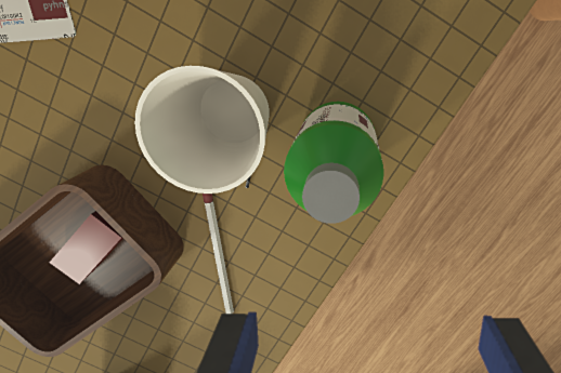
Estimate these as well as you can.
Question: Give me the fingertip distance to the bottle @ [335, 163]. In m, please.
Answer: 0.113 m

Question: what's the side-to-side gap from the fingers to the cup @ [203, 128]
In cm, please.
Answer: 11.6 cm left

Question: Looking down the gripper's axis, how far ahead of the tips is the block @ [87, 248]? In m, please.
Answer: 0.206 m

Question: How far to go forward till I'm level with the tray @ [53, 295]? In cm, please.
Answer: 23.0 cm

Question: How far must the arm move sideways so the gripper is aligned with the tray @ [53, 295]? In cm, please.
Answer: 28.1 cm left

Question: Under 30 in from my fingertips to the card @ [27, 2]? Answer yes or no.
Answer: yes

